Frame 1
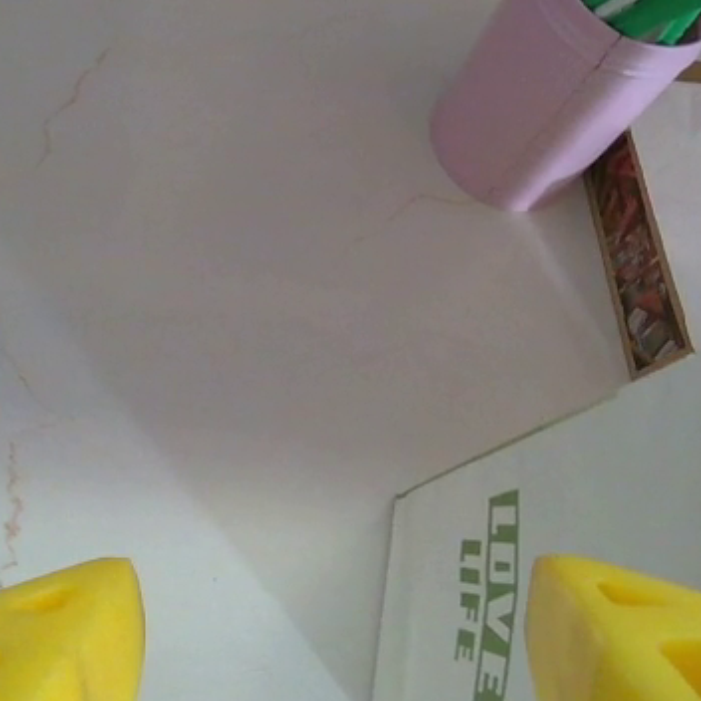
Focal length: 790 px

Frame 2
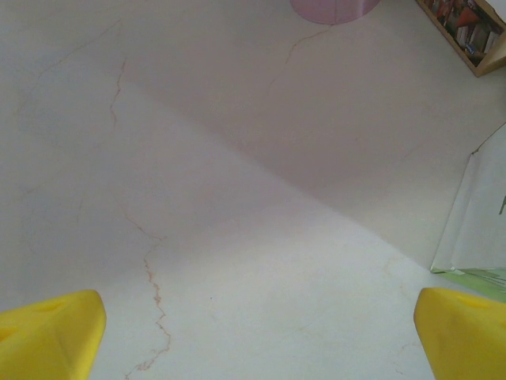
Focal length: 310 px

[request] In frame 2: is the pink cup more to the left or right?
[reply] right
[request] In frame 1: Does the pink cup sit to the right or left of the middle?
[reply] right
